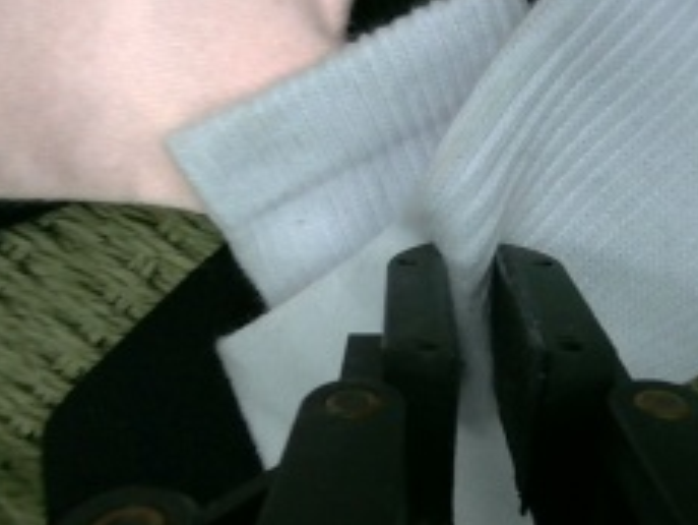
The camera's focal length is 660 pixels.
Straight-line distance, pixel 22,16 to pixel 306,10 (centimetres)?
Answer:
Roughly 4.9 cm
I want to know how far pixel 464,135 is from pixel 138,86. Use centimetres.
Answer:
Roughly 6.5 cm
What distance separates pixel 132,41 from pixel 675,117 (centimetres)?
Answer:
Roughly 9.4 cm
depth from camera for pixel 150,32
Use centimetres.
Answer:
Roughly 12.3 cm
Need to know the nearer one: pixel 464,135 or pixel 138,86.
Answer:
Pixel 464,135
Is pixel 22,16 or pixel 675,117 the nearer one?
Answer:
Pixel 675,117
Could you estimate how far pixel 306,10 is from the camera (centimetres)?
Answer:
Roughly 12.3 cm
